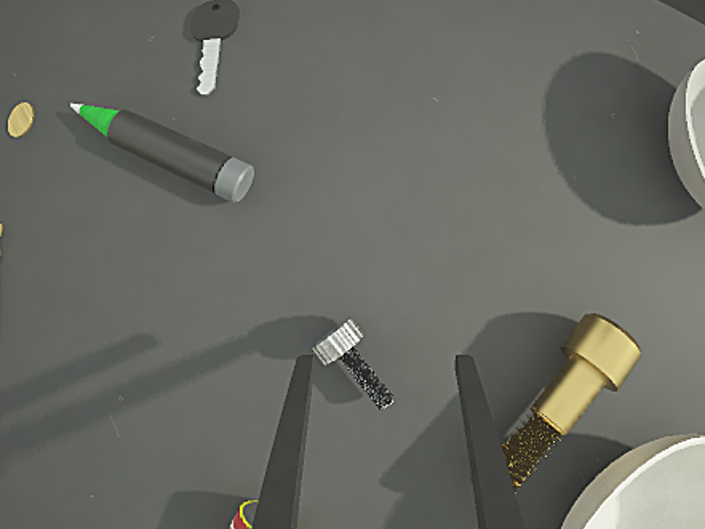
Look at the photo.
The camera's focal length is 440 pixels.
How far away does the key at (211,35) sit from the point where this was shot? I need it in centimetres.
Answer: It's roughly 17cm from the lens.
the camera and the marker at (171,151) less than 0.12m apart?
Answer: no
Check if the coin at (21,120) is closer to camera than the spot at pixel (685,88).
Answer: no
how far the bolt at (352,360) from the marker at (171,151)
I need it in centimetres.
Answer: Roughly 11cm in a straight line.
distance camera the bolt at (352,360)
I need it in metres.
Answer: The depth is 0.16m.
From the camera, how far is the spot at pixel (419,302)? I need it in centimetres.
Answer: The spot at pixel (419,302) sits about 17cm away.
